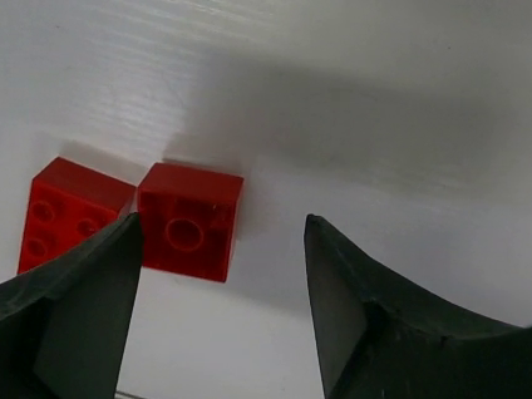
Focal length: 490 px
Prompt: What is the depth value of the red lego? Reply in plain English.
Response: Relative to the camera, the red lego sits at a depth of 162 millimetres.

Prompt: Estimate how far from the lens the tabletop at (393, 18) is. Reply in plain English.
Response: The distance from the camera to the tabletop comes out to 142 millimetres.

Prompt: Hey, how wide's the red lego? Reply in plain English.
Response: Measured across, the red lego comes to 31 millimetres.

